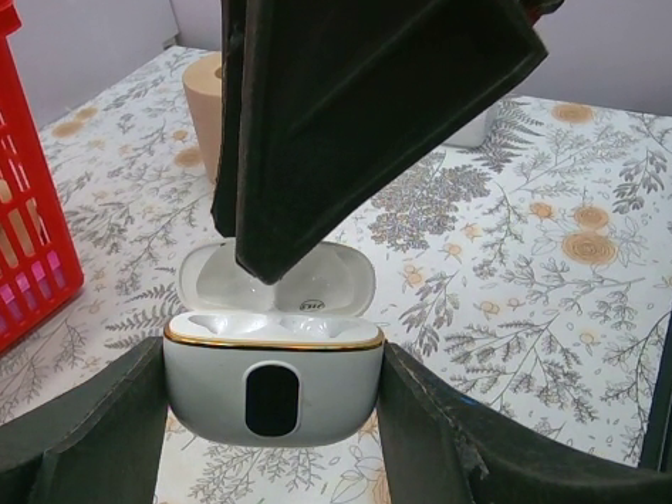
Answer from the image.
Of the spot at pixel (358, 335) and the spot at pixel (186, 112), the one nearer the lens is the spot at pixel (358, 335).
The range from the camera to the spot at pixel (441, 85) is 130 mm.
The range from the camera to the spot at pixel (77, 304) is 453 mm.
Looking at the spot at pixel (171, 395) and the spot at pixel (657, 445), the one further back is the spot at pixel (657, 445).
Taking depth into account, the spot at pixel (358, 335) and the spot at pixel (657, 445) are 295 mm apart.
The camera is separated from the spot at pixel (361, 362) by 128 mm.
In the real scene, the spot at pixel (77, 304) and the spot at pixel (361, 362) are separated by 396 mm, point to point.
